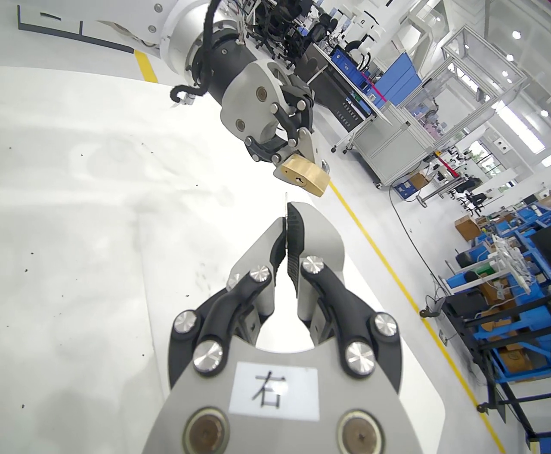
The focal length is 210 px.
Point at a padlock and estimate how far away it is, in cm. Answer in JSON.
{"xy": [303, 176], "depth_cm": 18.8}
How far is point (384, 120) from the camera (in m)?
2.674
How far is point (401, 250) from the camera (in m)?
2.284
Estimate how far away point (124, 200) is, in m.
0.299
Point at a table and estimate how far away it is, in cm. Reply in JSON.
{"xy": [86, 224], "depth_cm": 25.7}
